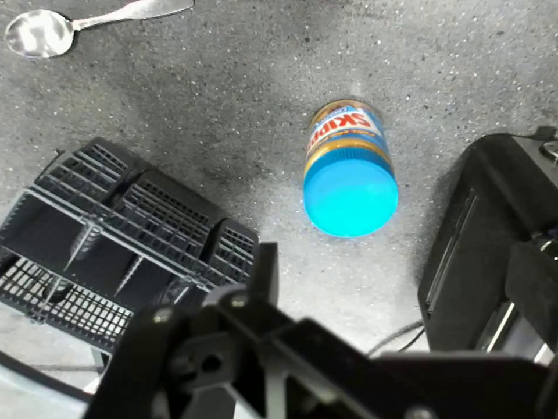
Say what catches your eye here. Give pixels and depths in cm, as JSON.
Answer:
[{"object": "lid", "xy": [351, 198], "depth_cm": 31.3}]

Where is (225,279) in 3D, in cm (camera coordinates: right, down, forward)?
(-5.2, 6.8, 41.9)

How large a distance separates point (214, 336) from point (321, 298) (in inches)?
17.51

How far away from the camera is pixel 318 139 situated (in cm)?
34.8

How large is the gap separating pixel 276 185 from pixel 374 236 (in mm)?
128

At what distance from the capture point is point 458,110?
1.318ft

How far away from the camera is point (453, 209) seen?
440 mm

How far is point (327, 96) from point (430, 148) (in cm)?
11.9

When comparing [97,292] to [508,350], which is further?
[97,292]

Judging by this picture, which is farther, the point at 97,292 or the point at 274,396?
the point at 97,292

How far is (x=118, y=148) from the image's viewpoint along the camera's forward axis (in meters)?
0.459

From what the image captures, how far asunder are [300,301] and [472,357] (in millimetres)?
465

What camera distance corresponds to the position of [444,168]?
1.429 feet

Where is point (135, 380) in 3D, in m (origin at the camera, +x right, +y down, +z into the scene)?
(-0.029, 0.034, 0.088)

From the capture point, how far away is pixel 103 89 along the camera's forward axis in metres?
0.431

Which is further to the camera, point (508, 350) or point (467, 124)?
point (467, 124)

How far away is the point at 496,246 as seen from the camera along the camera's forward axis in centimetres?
33.9

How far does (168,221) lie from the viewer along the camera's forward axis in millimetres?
428
